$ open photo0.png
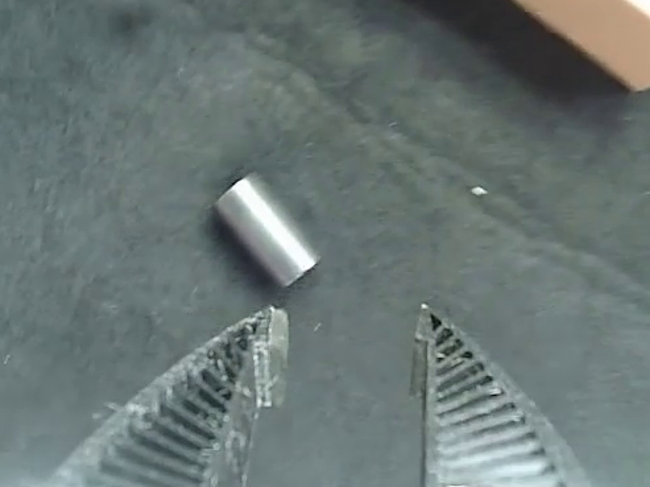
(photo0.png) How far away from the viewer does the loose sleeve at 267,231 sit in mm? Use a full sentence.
The loose sleeve at 267,231 has a depth from the camera of 191 mm.
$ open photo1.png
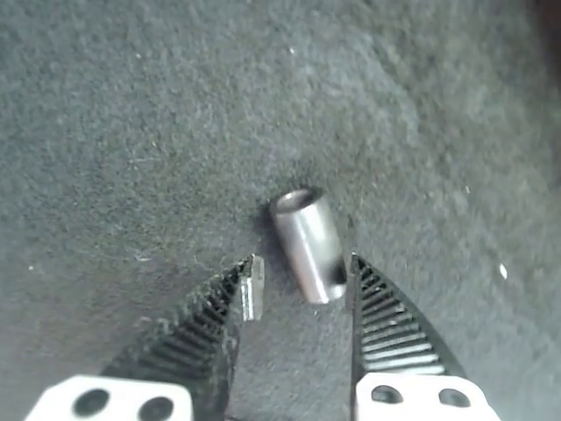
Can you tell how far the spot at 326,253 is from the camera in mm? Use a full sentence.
The camera sees the spot at 326,253 at a depth of 123 mm.
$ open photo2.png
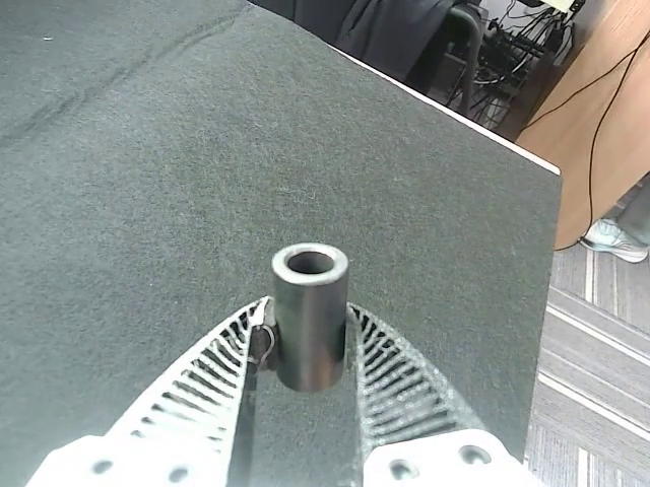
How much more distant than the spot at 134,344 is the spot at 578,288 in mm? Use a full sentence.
Seen from the camera, the spot at 578,288 lies further off than the spot at 134,344 by about 1236 mm.
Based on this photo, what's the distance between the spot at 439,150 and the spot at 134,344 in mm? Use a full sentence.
As the crow flies, the spot at 439,150 to the spot at 134,344 is 265 mm.
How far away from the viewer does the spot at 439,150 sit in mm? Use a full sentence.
The distance from the camera to the spot at 439,150 is 364 mm.
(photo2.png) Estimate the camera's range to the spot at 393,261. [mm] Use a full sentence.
In camera coordinates, the spot at 393,261 has a depth of 276 mm.
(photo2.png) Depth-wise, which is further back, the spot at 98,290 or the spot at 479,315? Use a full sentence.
Of the spot at 98,290 and the spot at 479,315, the one sitting further away is the spot at 479,315.
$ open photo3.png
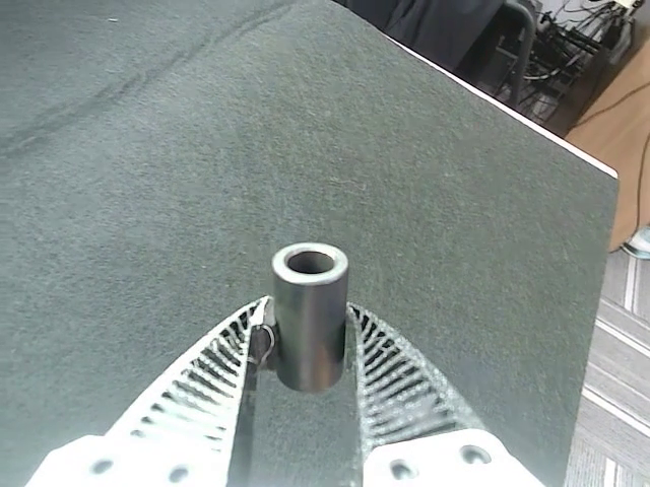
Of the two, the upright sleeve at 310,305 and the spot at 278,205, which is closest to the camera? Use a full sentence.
Depth-wise, of the upright sleeve at 310,305 and the spot at 278,205, the nearer is the upright sleeve at 310,305.
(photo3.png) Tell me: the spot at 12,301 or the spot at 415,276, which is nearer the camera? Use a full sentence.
Measured from the camera, the closer of the spot at 12,301 and the spot at 415,276 is the spot at 12,301.
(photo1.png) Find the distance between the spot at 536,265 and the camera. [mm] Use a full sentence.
The distance from the camera to the spot at 536,265 comes out to 146 mm.
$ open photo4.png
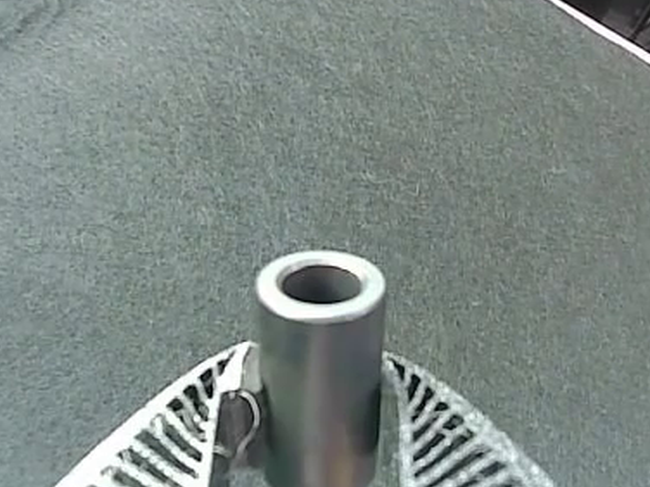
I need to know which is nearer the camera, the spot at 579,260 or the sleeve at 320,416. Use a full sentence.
Measured from the camera, the closer of the spot at 579,260 and the sleeve at 320,416 is the sleeve at 320,416.
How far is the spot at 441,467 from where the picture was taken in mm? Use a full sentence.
Measured from the camera, the spot at 441,467 is 98 mm away.
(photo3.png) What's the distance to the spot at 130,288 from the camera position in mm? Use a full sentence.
The photo places the spot at 130,288 at a depth of 204 mm.
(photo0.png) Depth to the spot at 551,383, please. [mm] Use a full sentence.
Looking through the camera, the spot at 551,383 is about 204 mm away.
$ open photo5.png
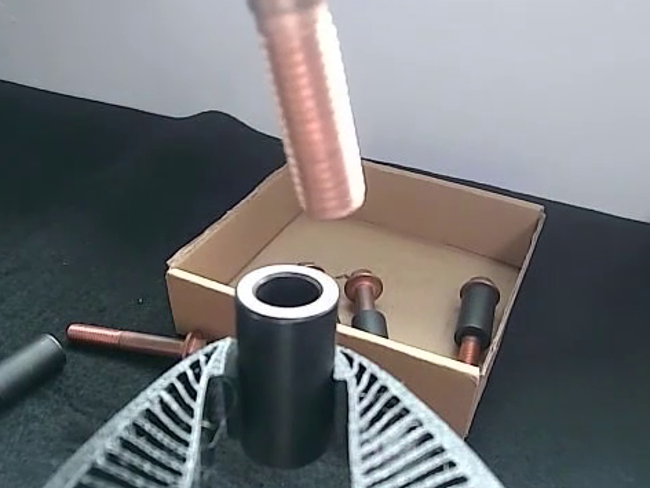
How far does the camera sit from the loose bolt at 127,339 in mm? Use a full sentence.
The camera is separated from the loose bolt at 127,339 by 304 mm.
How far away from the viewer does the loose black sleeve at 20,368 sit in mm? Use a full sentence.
The depth of the loose black sleeve at 20,368 is 278 mm.
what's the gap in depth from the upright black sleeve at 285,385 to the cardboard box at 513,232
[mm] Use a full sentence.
Depth-wise, the cardboard box at 513,232 exceeds the upright black sleeve at 285,385 by 264 mm.
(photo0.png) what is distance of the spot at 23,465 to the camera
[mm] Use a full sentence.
The spot at 23,465 lies at roughly 203 mm from the camera.
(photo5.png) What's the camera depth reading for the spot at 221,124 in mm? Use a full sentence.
The camera sees the spot at 221,124 at a depth of 531 mm.
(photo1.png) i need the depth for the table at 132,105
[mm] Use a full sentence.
The table at 132,105 appears at a camera distance of 120 mm.
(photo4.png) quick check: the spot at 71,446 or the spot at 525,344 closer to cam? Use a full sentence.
Of the spot at 71,446 and the spot at 525,344, the lower depth value goes to the spot at 71,446.
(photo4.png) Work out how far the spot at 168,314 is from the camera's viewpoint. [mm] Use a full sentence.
The camera sees the spot at 168,314 at a depth of 233 mm.
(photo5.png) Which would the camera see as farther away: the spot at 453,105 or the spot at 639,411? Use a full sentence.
Between the spot at 639,411 and the spot at 453,105, the one that lies farther from the camera is the spot at 453,105.
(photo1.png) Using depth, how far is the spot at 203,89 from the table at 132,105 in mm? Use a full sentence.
Between the spot at 203,89 and the table at 132,105, the distance is 22 mm.
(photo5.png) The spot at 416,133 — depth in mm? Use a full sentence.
Relative to the camera, the spot at 416,133 sits at a depth of 472 mm.
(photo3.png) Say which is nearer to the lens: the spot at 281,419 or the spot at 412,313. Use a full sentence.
Of the spot at 281,419 and the spot at 412,313, the lower depth value goes to the spot at 281,419.
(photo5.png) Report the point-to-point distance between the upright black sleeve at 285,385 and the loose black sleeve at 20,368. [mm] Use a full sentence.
The upright black sleeve at 285,385 and the loose black sleeve at 20,368 are 219 mm apart.
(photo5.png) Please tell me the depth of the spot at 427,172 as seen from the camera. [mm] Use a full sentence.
The distance between the lens and the spot at 427,172 is 481 mm.
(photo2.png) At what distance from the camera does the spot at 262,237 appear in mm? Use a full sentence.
The z-distance from the camera to the spot at 262,237 is 255 mm.
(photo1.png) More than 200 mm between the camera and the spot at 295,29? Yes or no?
no
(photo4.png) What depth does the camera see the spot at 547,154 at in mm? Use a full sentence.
The spot at 547,154 lies at roughly 327 mm from the camera.
